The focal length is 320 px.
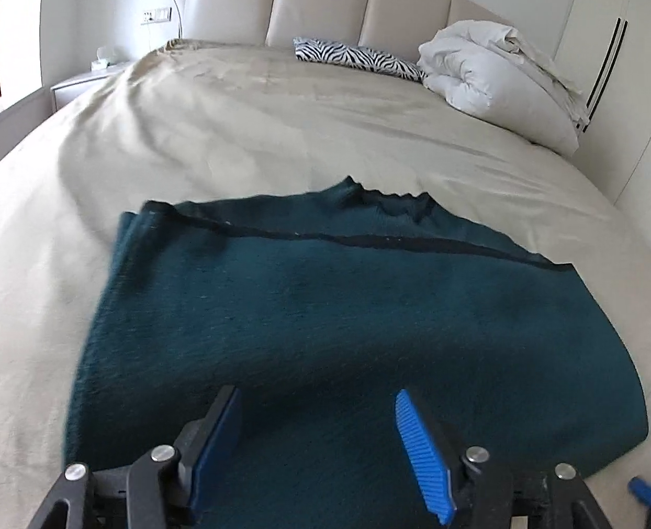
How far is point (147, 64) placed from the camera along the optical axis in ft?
2.552

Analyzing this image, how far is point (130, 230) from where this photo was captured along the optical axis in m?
0.200

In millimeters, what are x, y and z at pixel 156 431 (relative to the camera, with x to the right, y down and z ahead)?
(-79, 75, 119)

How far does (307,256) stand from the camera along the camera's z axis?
0.225 m

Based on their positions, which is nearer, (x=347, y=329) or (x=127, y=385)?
(x=127, y=385)

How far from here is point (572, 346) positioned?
0.226m

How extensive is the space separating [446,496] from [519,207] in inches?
20.01

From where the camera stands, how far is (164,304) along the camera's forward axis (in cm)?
17.3

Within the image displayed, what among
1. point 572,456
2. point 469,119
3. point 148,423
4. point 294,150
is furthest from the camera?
point 469,119

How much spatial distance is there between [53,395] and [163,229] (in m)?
0.135

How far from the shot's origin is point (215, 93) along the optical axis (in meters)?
0.562

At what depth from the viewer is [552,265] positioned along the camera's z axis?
12.45 inches

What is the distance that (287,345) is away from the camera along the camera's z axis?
171mm

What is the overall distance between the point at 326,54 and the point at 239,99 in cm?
90.4

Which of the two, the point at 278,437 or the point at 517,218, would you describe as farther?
the point at 517,218

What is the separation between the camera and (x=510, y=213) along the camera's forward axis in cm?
41.8

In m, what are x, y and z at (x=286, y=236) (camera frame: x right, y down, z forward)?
(-0.029, -0.022, 0.243)

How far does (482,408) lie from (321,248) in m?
0.157

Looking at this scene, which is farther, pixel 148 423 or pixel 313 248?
pixel 313 248

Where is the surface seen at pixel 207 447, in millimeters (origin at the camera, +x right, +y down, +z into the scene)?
(-31, 48, 71)

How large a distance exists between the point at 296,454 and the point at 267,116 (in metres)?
0.493

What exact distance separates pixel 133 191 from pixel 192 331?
0.188 meters

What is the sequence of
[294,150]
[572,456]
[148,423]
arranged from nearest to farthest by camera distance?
[148,423], [572,456], [294,150]
